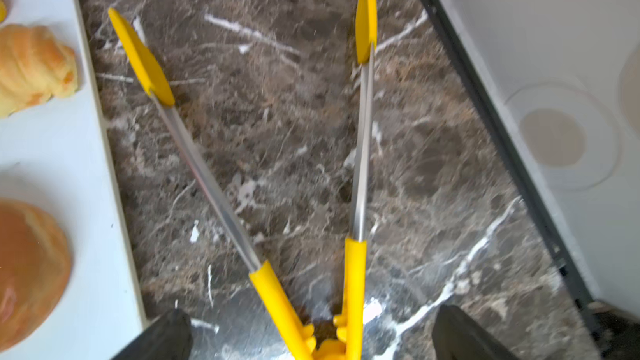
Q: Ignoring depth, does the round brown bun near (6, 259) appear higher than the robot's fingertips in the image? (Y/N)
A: Y.
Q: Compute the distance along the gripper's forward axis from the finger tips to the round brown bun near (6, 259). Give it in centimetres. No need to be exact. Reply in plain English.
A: The axial distance from the jaws to the round brown bun near (6, 259) is 5cm.
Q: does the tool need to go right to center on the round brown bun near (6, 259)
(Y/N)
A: N.
